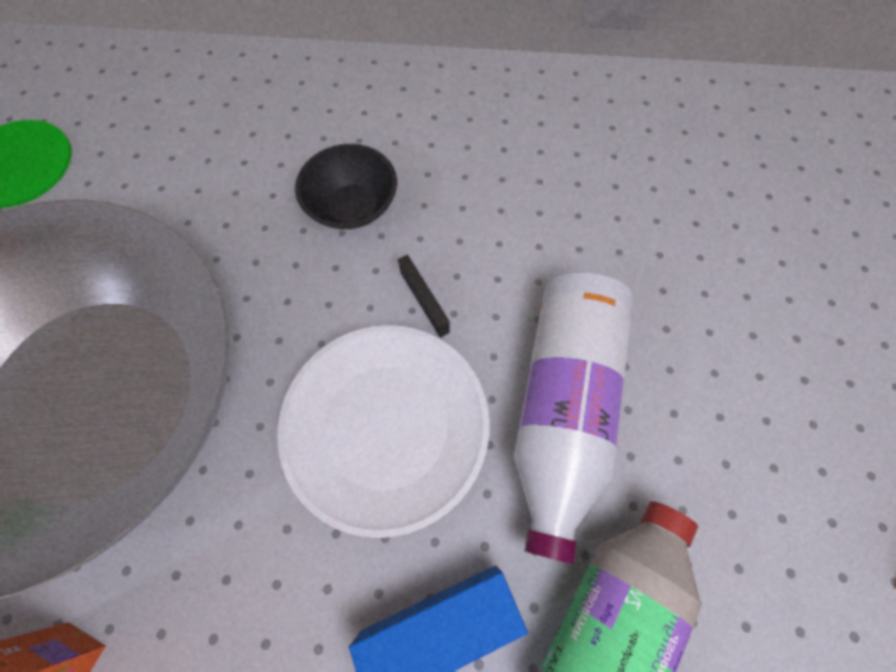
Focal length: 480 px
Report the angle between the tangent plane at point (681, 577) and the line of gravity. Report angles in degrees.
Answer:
52 deg
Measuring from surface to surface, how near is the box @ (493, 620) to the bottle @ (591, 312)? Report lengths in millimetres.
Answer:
18 millimeters
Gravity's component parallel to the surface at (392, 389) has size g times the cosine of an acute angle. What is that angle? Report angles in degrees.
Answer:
90 deg
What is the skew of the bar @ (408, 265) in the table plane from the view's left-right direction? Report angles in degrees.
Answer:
60 deg
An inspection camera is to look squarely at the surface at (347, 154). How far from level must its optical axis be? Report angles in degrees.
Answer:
28 deg
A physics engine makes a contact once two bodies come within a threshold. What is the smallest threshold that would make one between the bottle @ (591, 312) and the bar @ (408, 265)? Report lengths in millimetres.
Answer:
64 millimeters
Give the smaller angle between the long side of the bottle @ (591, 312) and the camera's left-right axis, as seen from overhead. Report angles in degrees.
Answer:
77 deg
